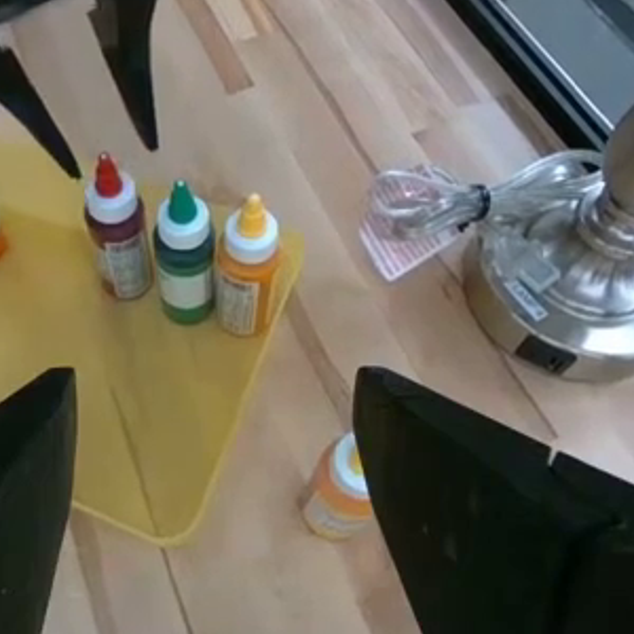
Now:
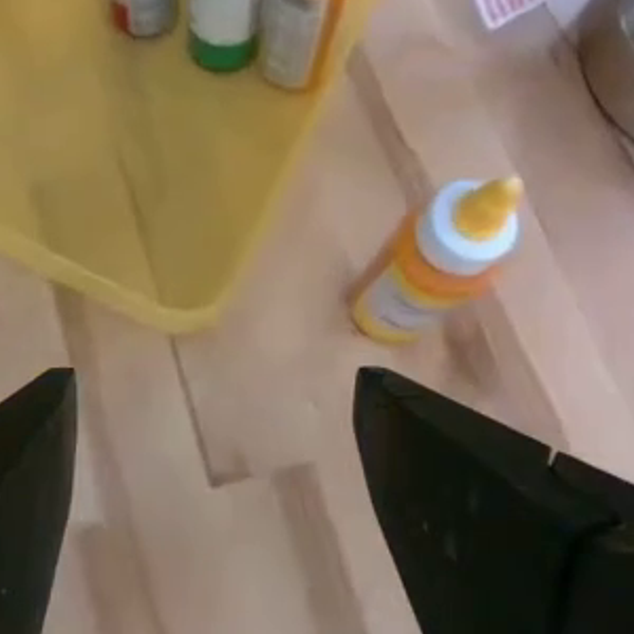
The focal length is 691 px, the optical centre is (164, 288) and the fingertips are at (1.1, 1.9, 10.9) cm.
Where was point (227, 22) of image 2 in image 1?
[187, 295]
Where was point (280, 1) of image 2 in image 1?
[224, 283]
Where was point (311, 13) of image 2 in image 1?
[248, 293]
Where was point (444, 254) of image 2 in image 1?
[348, 487]
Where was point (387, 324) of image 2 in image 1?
[328, 527]
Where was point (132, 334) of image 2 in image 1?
[131, 547]
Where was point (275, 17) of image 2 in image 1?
[223, 292]
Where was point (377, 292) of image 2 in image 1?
[315, 504]
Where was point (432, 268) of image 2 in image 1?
[343, 495]
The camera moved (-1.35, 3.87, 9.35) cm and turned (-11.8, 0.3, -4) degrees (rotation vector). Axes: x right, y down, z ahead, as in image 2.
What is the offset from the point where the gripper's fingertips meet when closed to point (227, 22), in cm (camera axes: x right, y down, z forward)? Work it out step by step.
Match in image 1: (187, 295)
Lens distortion: small
Corrected for the turn = (187, 295) rotated by (11.8, -0.3, 4) degrees = (188, 153)
Disparity in y = 153 − 22 = 131 px
Pixels from centre = 153 − 288 = -135 px
Depth = (focal length × move down − pixels from centre × move ahead) / disparity = (691 × 3.87 − (-135) × 9.35) / 131 = (2674.17 − (-1262.25)) / 131 = 3936.42 / 131 = 30.0 cm
Right of the camera = (x − centre x) × depth / focal length = (227 − 164) × 30.0 / 691 = 2.7 cm
Down from the camera = (y − centre y) × depth / focal length = (22 − 288) × 30.0 / 691 = -11.5 cm
From the fingertips = (right, down, depth) − fingertips = (2.7, -11.5, 30.0) − (1.1, 1.9, 10.9) = (1.6, -13.4, 19.1) cm
If I closed now, would that point be between the fingertips? no
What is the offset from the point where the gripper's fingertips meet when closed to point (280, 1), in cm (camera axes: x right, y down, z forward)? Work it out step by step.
Match in image 1: (224, 283)
Lens distortion: small
Corrected for the turn = (224, 283) rotated by (11.8, -0.3, 4) degrees = (227, 143)
Disparity in y = 143 − 1 = 142 px
Pixels from centre = 143 − 288 = -145 px
Depth = (focal length × move down − pixels from centre × move ahead) / disparity = (691 × 3.87 − (-145) × 9.35) / 142 = (2674.17 − (-1355.75)) / 142 = 4029.92 / 142 = 28.4 cm
Right of the camera = (x − centre x) × depth / focal length = (280 − 164) × 28.4 / 691 = 4.8 cm
Down from the camera = (y − centre y) × depth / focal length = (1 − 288) × 28.4 / 691 = -11.8 cm
From the fingertips = (right, down, depth) − fingertips = (4.8, -11.8, 28.4) − (1.1, 1.9, 10.9) = (3.7, -13.7, 17.5) cm
If I closed now, would that point be between the fingertips? no
